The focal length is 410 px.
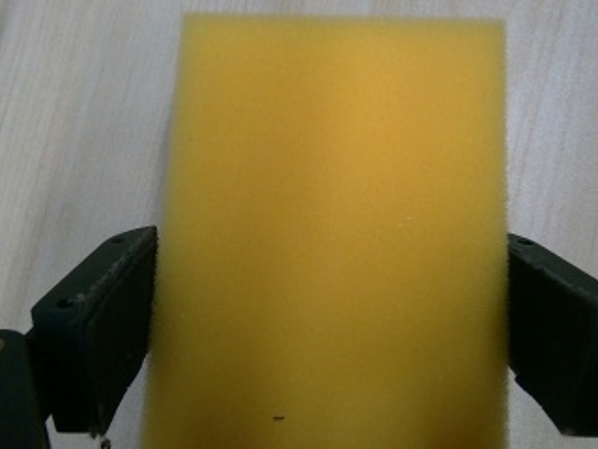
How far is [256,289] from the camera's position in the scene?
0.233 ft

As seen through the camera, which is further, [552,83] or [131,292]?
[552,83]

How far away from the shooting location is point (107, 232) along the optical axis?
0.377 feet

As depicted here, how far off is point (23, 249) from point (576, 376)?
0.445ft

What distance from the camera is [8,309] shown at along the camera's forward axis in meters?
0.112

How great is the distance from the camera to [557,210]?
0.117m

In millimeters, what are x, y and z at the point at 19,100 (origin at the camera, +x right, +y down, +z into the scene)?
(-86, -38, 120)

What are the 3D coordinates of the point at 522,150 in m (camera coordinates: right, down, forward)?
(0.064, -0.021, 0.119)

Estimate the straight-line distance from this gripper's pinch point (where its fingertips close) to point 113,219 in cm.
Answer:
5.9

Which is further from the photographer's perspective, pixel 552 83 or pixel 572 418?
pixel 552 83

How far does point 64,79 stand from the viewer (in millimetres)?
121

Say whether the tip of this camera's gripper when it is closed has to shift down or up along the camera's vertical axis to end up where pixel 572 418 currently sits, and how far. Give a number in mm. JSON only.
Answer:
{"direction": "down", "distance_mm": 25}

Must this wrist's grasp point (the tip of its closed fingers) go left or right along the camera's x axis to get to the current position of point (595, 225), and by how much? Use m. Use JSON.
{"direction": "right", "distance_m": 0.079}

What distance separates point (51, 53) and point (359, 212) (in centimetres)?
11.4

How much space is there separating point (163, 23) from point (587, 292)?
0.128 metres

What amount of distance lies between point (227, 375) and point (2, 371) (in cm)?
3.3

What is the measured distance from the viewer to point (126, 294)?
0.239 feet

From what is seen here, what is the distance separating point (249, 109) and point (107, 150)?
0.066 meters

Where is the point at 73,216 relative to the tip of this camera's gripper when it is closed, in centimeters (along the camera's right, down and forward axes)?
(-7.0, -1.0, 0.2)

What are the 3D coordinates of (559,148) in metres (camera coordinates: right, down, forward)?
(0.075, -0.022, 0.119)

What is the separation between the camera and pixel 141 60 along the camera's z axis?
12.2 centimetres

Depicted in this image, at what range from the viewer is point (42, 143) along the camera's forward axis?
11.8cm

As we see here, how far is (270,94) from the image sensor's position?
0.073 metres

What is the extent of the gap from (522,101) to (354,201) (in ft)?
0.262

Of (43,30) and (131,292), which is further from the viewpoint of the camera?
(43,30)
